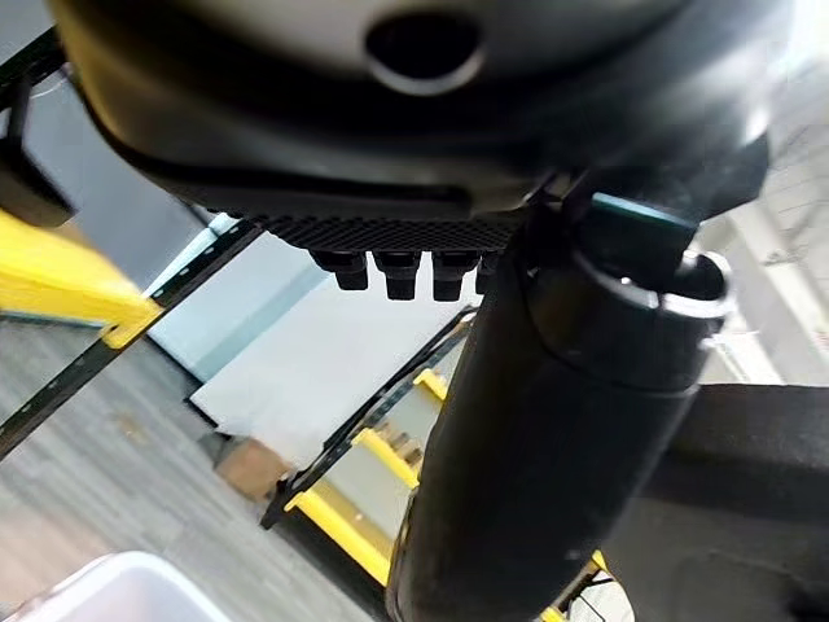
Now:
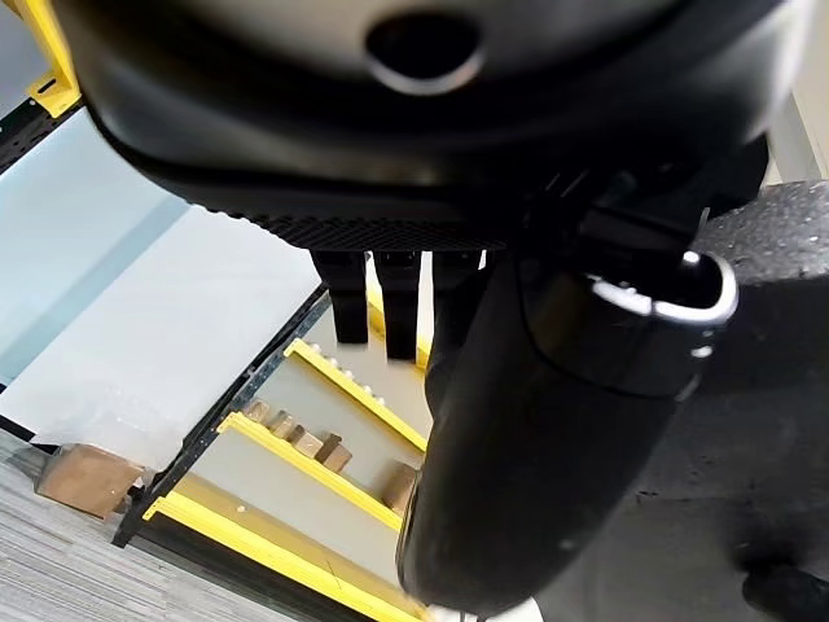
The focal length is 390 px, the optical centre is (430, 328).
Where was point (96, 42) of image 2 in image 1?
on the gripper
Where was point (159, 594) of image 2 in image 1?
[288, 579]
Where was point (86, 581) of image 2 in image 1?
[239, 554]
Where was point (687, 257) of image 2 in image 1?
on the gripper
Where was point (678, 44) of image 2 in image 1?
on the gripper
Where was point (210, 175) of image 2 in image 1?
on the gripper
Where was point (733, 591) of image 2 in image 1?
out of view
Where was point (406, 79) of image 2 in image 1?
on the gripper
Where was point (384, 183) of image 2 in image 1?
on the gripper
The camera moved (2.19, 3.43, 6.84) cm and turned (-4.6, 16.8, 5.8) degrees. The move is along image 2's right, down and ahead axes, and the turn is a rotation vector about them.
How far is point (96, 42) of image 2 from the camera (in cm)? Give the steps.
Same point in image 1: it moves with the camera, so can't triangulate
Depth ≈ 4.2 cm
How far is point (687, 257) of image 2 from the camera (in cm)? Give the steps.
Same point in image 1: it moves with the camera, so can't triangulate
Depth ≈ 5.9 cm
